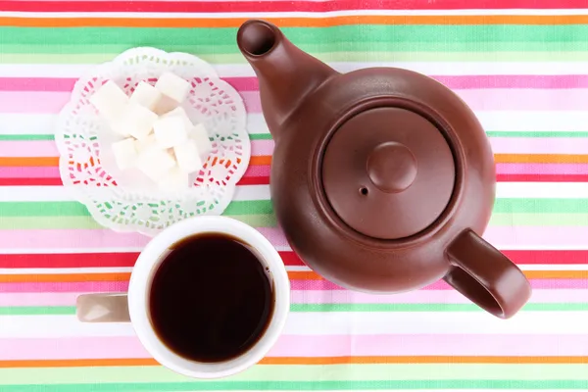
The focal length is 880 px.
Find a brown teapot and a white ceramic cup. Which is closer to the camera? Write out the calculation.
Brown teapot: pixel (378, 175), depth ~ 42.1 cm
White ceramic cup: pixel (142, 291), depth ~ 49.3 cm
Comparison: 42.1 < 49.3
Closer: brown teapot
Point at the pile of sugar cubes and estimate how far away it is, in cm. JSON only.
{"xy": [154, 130], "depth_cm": 53.8}
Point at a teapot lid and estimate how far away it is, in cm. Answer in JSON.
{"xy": [388, 172], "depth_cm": 41.9}
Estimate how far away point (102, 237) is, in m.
0.562
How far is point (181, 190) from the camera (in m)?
0.554
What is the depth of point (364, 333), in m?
0.564
